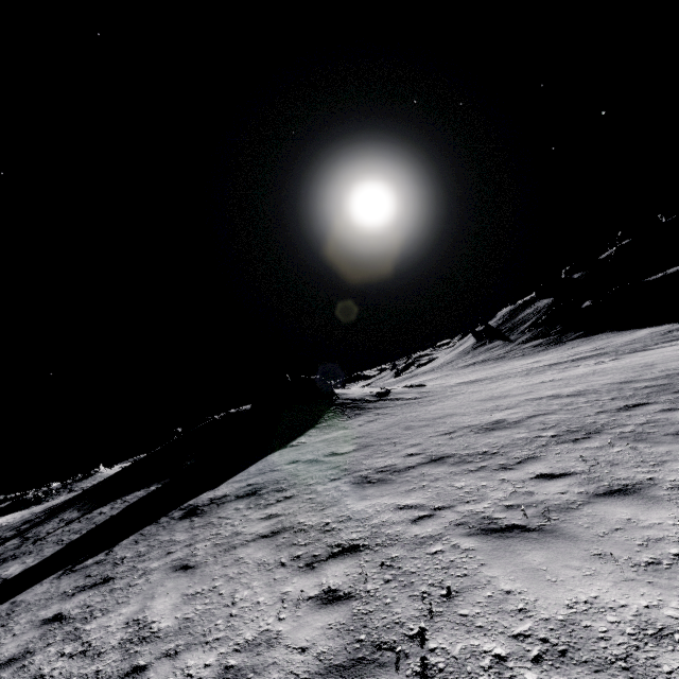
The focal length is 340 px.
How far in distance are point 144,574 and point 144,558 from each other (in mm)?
1228

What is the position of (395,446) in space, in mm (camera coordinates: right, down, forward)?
(1835, 3514, 11188)

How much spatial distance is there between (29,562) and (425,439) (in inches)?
546

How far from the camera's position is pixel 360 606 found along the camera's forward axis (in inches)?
150

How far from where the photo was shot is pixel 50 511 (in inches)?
878

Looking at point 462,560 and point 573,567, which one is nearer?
point 573,567

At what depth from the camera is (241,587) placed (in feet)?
16.5

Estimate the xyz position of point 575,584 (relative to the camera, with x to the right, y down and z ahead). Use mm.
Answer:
(2237, 2317, 3217)

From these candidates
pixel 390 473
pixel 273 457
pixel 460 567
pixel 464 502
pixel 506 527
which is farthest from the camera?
pixel 273 457

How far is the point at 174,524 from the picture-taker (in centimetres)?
986

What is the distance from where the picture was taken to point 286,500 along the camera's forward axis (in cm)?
873

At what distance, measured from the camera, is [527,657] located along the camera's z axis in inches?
104

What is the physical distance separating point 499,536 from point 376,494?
3.17 meters

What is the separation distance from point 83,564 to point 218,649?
7966mm

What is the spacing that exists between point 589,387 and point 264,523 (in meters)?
12.0

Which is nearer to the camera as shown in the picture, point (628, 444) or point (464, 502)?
point (464, 502)

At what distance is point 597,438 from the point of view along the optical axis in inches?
272

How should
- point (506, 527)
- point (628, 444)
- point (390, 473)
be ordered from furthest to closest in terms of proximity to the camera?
point (390, 473) > point (628, 444) > point (506, 527)

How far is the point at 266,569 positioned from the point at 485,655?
3652 mm

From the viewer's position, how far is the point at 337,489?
27.1ft

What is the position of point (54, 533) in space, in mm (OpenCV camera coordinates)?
(-12252, 8327, 14602)

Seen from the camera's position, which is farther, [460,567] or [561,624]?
[460,567]

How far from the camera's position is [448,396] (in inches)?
786
